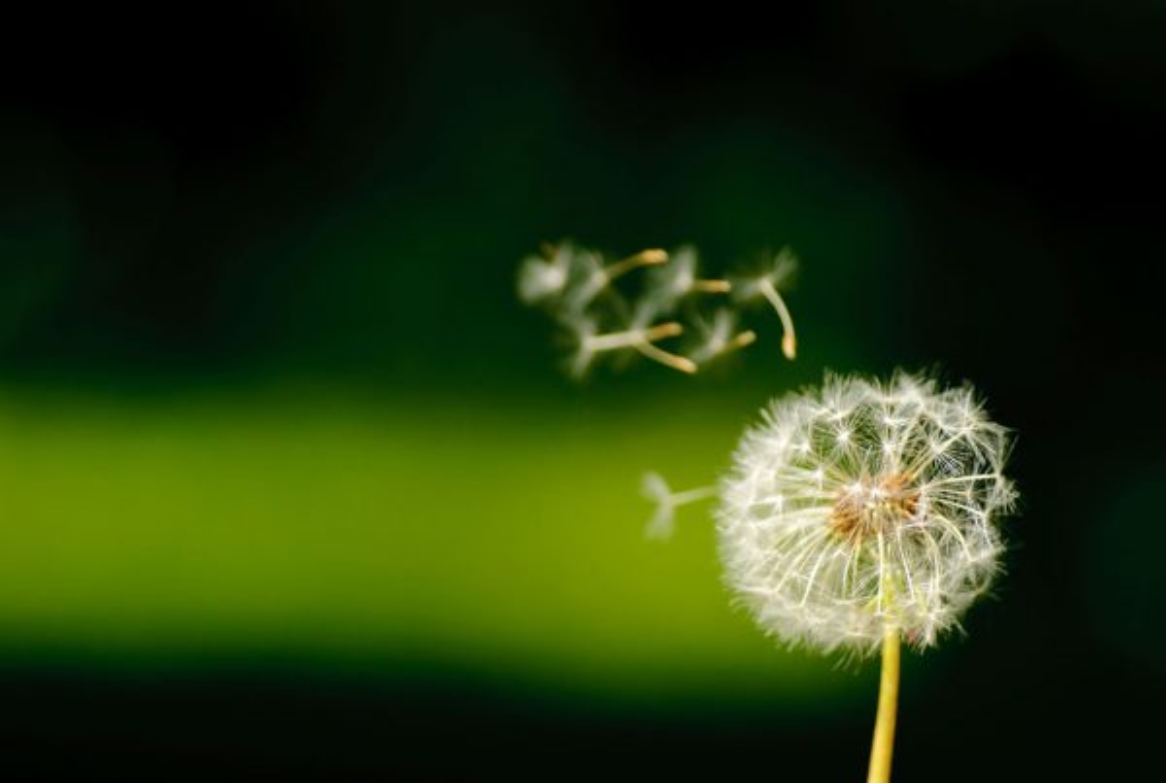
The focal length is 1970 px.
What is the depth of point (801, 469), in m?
0.269
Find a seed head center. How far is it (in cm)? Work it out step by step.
Location: (873, 506)
Edges: (830, 525), (918, 488)
Size in the image = √((918 - 830)² + (525 - 488)²) = 95 px
Real size ≈ 1.2 cm
Depth = focal length × real size / size in the image = 1970 × 1.2 / 95 = 24.9 cm
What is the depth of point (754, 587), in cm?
26.5
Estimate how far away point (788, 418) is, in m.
0.278
